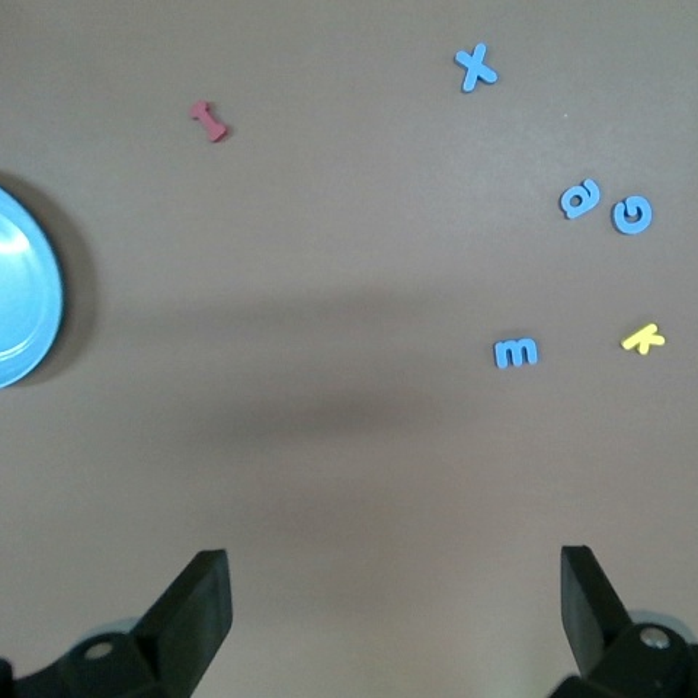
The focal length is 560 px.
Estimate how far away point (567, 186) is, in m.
0.488
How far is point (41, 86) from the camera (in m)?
0.475
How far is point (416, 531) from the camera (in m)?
0.563
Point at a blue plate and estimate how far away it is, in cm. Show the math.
Pixel: (12, 269)
Endpoints: (13, 199), (13, 381)
Apparent size = 381 - 199 = 182 px
Physical size ≈ 16.2 cm
Depth = focal length × physical size / apparent size = 560 × 16.2 / 182 = 49.8 cm
